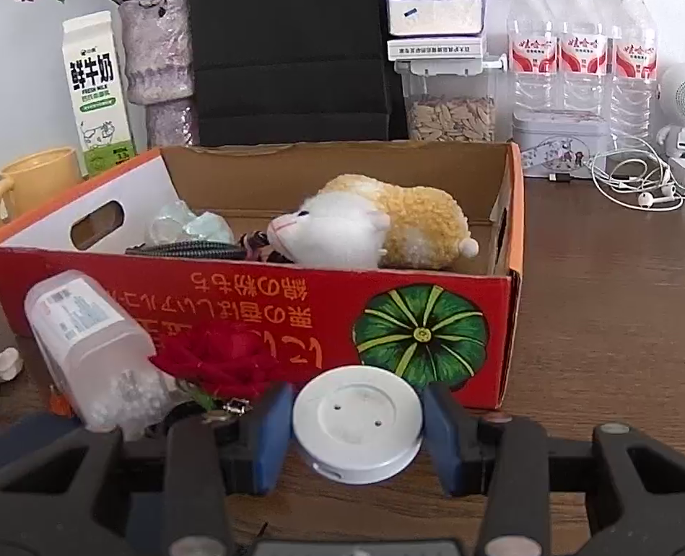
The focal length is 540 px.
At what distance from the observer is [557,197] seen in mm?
478

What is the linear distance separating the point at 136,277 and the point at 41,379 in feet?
0.333

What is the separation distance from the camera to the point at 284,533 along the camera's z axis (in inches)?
7.37

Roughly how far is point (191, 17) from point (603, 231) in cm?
54.2

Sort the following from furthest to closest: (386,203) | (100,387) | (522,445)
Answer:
(386,203), (100,387), (522,445)

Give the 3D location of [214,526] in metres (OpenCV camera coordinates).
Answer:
(-0.016, 0.031, 0.061)

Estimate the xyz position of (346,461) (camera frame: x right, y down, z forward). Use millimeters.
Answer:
(1, 43, 119)

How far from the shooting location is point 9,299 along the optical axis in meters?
0.309

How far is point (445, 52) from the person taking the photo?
49.7 cm

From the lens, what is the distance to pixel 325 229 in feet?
0.922

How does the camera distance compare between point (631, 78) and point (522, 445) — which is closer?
point (522, 445)

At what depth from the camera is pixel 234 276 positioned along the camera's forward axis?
23.8cm

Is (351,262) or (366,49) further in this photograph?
(366,49)

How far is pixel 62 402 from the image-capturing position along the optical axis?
0.789 ft

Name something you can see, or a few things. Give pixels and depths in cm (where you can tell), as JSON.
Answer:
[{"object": "clear plastic jar", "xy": [90, 345]}, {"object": "round white disc", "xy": [357, 421], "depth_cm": 12.7}, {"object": "red rose", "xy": [220, 363], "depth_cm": 21.3}, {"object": "red cardboard box", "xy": [285, 316], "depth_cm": 24.1}, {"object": "plush toy", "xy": [379, 230], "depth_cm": 28.3}]

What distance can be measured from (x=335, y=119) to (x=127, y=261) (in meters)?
0.403

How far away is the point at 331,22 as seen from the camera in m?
0.553

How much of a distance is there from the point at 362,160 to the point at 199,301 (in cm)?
22.5
